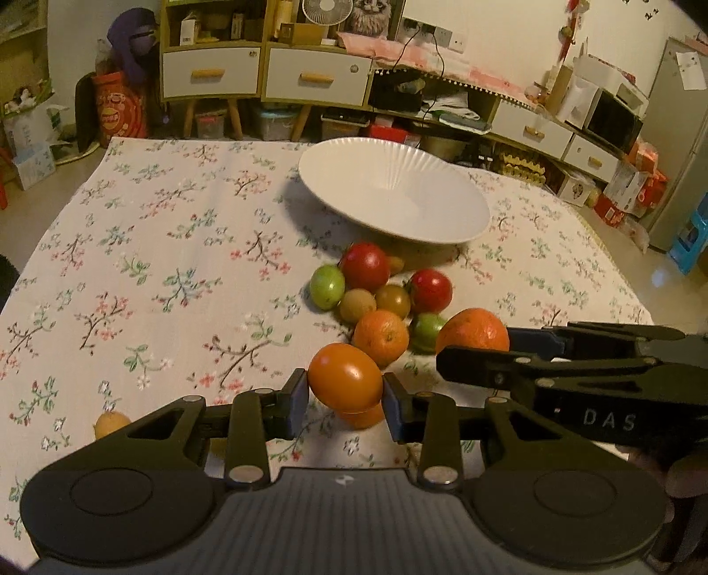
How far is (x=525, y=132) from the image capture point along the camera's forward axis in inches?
44.68

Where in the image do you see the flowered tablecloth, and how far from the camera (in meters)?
[155, 265], 0.246 meters

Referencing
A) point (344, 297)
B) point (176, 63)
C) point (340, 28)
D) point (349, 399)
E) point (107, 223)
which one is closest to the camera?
point (349, 399)

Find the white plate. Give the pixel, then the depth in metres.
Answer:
(443,221), 0.331 metres

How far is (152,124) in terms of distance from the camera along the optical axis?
105.6cm

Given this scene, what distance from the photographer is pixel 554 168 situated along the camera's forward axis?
1.330 metres

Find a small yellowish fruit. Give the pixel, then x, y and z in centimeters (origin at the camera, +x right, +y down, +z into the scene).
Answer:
(357, 304), at (0.9, 0.1, 23.5)

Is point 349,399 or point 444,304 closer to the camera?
point 349,399

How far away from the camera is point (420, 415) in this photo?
10.3cm

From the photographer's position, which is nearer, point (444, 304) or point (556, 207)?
point (444, 304)

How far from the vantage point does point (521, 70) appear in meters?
1.117

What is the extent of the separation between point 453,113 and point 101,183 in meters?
1.208

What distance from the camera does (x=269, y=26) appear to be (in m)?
0.803

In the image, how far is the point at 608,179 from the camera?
4.276 feet

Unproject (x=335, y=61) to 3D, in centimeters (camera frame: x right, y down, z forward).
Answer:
(-3.0, -83.1, 90.8)

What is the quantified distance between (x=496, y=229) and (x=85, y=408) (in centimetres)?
44.6

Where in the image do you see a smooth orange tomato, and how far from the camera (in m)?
[344, 376], 0.141 m

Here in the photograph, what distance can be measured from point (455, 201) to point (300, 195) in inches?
6.89

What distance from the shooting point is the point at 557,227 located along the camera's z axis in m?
0.419

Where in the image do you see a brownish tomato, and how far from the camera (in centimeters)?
(394, 300), 24.1 centimeters

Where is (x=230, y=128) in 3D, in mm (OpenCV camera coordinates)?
(-447, -686, 1111)

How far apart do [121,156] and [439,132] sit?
1.189 meters
